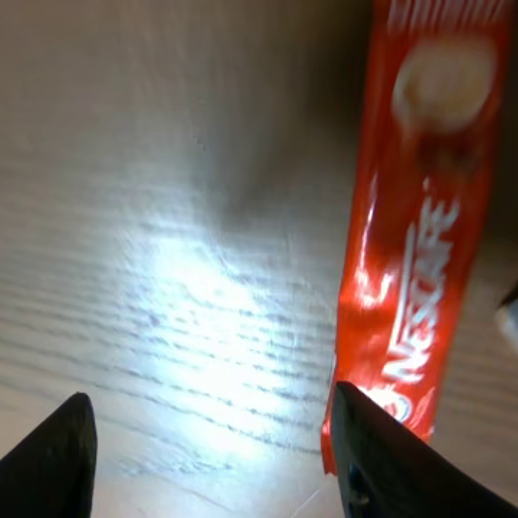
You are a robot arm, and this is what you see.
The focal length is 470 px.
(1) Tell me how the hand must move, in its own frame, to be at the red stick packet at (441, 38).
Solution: 49 millimetres to the right, then 72 millimetres up, then 33 millimetres forward.
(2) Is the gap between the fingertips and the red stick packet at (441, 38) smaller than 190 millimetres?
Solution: Yep.
